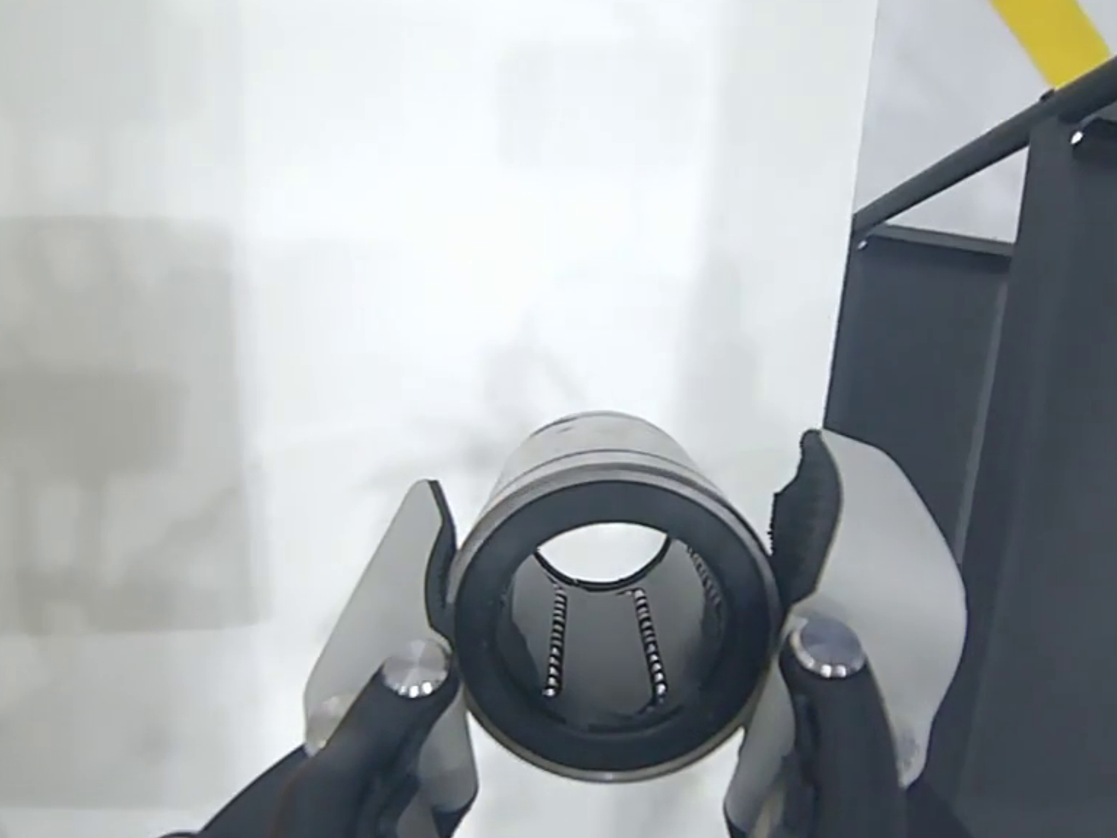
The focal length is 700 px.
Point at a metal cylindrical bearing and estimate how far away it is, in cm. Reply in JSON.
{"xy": [605, 653], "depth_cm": 12.9}
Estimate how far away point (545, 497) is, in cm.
9.9
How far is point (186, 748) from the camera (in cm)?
27.8
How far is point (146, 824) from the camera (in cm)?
28.3
